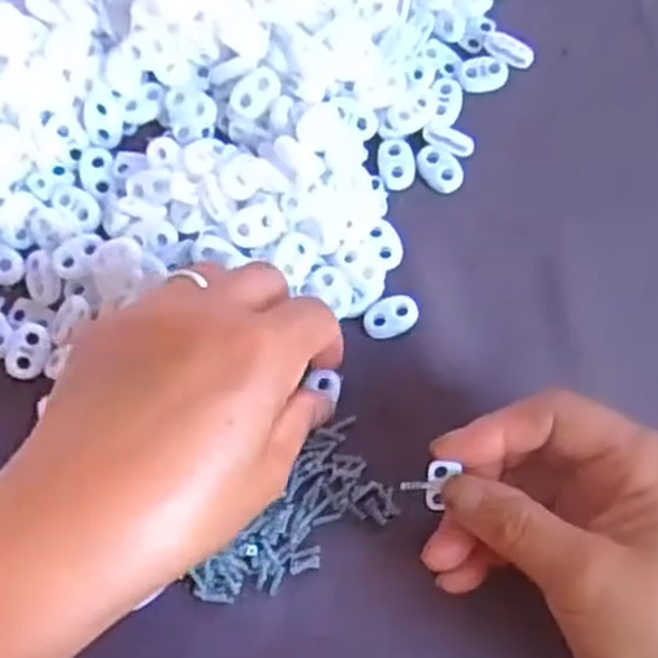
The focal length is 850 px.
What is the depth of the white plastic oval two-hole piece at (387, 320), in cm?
35.3
